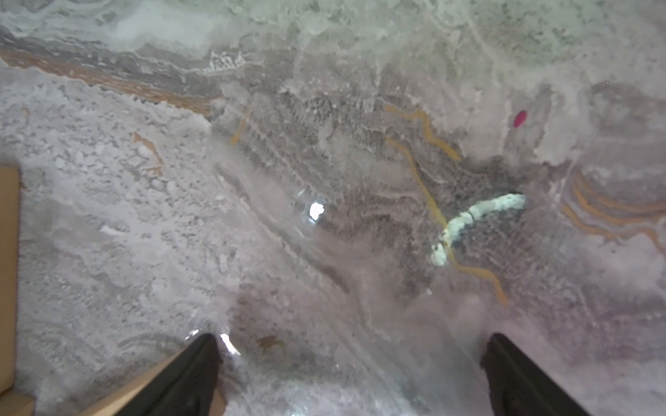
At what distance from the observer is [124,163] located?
107 mm

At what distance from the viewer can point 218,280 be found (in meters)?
0.11

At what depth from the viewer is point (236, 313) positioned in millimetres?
108

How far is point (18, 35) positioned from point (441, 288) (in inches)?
6.53

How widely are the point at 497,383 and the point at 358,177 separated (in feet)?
0.23

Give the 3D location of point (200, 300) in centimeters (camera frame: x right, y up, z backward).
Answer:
(-4.6, -2.9, -10.9)

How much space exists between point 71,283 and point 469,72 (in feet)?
0.50

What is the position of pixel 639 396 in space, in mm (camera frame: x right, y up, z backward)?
(96, -55, -95)

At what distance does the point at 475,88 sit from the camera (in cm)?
8.9

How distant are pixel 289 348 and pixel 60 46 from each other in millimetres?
125

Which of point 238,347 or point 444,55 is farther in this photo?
point 238,347

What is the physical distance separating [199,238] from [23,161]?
69 millimetres

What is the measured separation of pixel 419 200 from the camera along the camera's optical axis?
96 mm

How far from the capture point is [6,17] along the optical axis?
105 millimetres

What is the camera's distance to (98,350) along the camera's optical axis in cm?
11.6

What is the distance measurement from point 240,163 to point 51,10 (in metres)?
0.08

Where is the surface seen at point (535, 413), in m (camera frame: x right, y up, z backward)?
(0.048, -0.044, -0.072)

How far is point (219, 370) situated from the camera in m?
0.11

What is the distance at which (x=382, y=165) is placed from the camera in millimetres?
96
